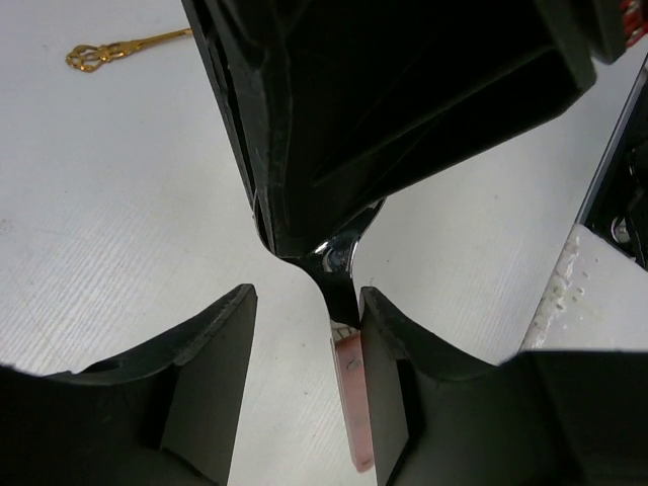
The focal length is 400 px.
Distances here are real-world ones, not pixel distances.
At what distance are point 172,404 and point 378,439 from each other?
59 millimetres

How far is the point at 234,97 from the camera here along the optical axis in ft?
0.258

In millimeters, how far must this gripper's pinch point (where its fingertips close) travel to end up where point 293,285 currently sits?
181

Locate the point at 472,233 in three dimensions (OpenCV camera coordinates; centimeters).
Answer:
(14.4, -1.5, 37.4)

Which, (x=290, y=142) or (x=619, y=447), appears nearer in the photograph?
(x=619, y=447)

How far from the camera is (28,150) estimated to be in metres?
0.285

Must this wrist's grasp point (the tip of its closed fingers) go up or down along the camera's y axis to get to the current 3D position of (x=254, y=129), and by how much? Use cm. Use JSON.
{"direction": "up", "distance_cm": 3.8}

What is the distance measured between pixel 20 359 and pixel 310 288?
217 millimetres

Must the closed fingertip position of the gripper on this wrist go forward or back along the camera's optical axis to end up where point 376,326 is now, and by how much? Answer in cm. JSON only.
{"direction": "back", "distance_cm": 4.4}

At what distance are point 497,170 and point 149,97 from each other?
0.320 metres

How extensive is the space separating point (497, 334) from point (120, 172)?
35.9 cm

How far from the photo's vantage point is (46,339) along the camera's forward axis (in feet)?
0.926

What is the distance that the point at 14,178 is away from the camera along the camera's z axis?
282 millimetres

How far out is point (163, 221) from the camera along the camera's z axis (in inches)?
12.05

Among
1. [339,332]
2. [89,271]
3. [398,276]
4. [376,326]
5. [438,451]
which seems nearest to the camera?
[438,451]

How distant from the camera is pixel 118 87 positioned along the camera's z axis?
30.2 cm

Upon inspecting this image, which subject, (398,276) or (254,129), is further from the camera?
(398,276)

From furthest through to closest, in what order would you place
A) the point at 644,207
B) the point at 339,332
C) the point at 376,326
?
the point at 644,207
the point at 339,332
the point at 376,326

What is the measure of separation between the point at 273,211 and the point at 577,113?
453mm

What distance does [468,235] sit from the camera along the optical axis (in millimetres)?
373

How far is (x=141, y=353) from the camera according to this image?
83 millimetres

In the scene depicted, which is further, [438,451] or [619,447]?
[438,451]

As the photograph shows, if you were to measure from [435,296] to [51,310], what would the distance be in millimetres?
311

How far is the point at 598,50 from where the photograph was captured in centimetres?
6.0

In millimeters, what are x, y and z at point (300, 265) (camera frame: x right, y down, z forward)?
(-6, 5, 125)

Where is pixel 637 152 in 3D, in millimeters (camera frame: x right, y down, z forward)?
(339, -103, 417)

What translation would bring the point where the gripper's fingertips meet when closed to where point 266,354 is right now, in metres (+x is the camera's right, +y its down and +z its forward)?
(-0.038, 0.069, 0.172)
